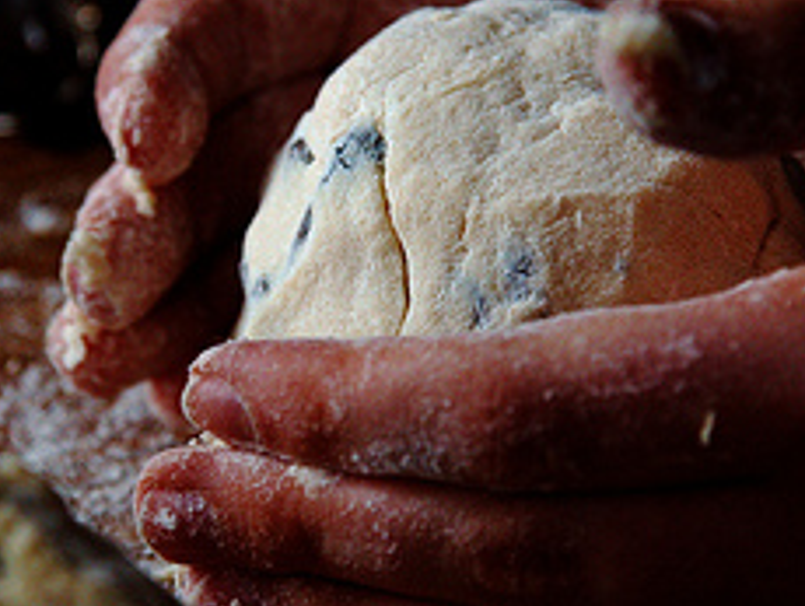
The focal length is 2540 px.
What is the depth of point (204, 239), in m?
0.36
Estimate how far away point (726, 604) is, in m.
0.29
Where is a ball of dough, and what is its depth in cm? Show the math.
Location: (491, 187)
Edges: (267, 194), (785, 187)
Size in pixels = √((785 - 267)² + (194 - 187)²) = 518 px
True size ≈ 6.4 cm
Depth = focal length × true size / size in pixels = 2540 × 6.4 / 518 = 31.4 cm
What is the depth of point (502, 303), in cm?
30.5
